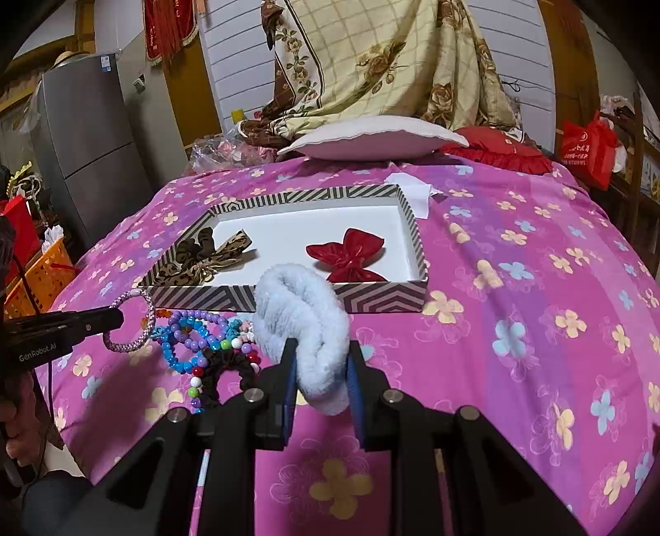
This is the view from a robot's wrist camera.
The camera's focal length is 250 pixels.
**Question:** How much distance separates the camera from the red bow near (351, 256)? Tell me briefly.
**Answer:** The red bow near (351, 256) lies at roughly 0.257 m from the camera.

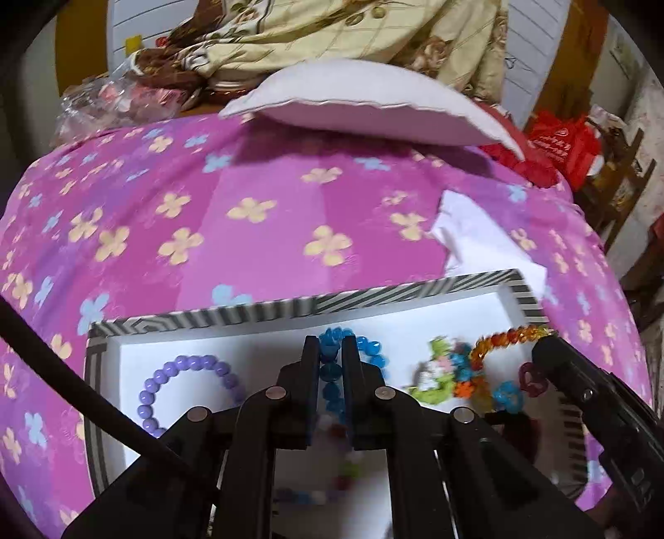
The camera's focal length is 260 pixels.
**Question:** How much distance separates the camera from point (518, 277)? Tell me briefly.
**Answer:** Point (518, 277) lies at roughly 0.182 m from the camera.

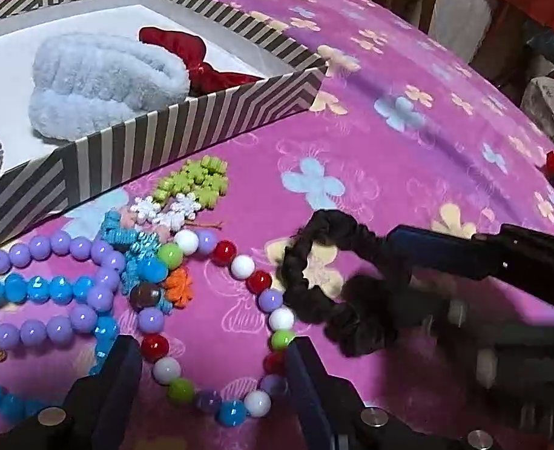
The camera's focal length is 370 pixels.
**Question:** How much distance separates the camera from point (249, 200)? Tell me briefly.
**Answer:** Point (249, 200) lies at roughly 0.183 m from the camera.

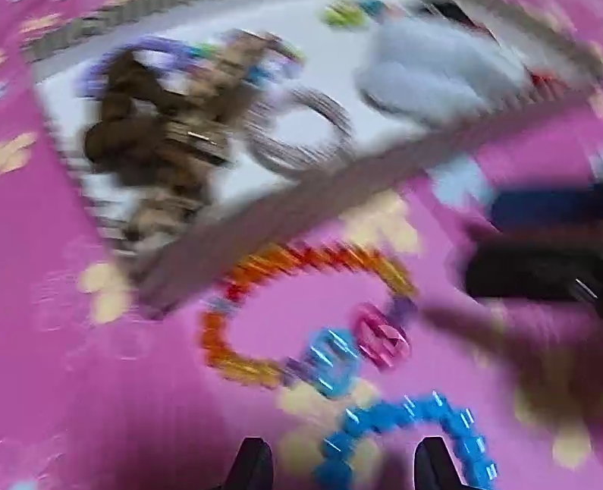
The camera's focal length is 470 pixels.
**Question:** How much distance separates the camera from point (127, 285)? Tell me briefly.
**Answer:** Point (127, 285) lies at roughly 0.175 m from the camera.

